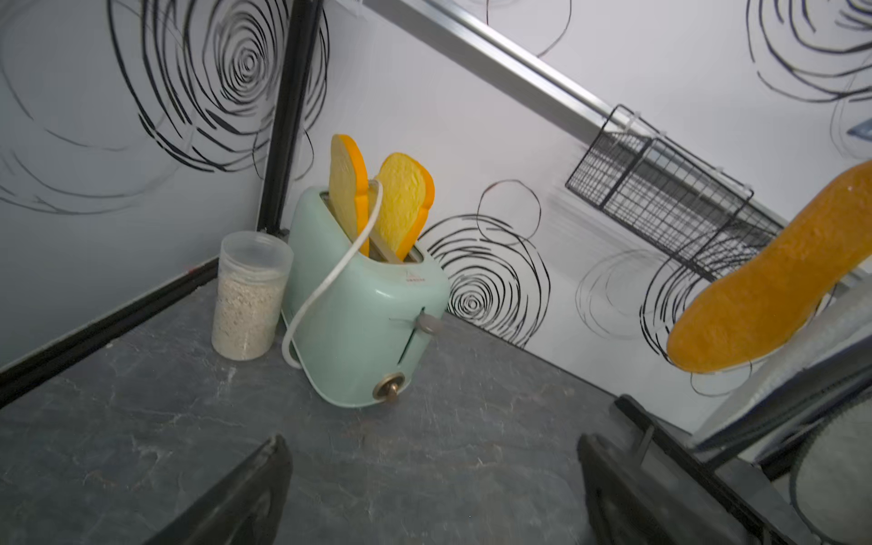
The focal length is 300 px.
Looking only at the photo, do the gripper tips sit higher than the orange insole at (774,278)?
No
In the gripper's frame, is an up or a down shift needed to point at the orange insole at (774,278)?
Down
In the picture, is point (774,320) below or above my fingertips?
Above
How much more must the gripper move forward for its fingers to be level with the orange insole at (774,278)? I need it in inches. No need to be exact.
7 inches
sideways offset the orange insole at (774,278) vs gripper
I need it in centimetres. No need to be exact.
Right 32 centimetres
